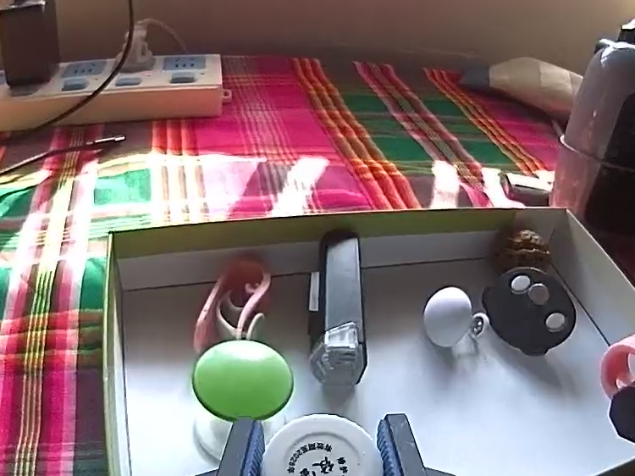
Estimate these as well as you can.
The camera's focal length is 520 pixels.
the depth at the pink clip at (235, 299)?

0.219 m

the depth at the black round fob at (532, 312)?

0.235 m

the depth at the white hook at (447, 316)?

0.221 m

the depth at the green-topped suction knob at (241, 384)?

0.169 m

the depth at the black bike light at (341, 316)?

0.202 m

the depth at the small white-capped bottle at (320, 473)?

0.107 m

